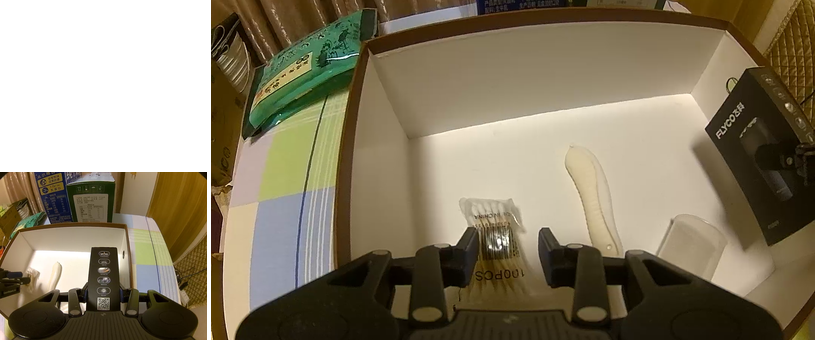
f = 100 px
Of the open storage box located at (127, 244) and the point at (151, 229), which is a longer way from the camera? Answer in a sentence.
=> Of the open storage box located at (127, 244) and the point at (151, 229), the one with the larger depth is the point at (151, 229).
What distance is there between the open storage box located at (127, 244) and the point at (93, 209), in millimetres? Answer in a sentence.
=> The estimated distance from the point at (93, 209) to the open storage box located at (127, 244) is 151 millimeters.
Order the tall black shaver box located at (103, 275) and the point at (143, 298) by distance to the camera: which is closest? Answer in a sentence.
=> Comparing the tall black shaver box located at (103, 275) with the point at (143, 298), the nearer to the camera is the point at (143, 298).
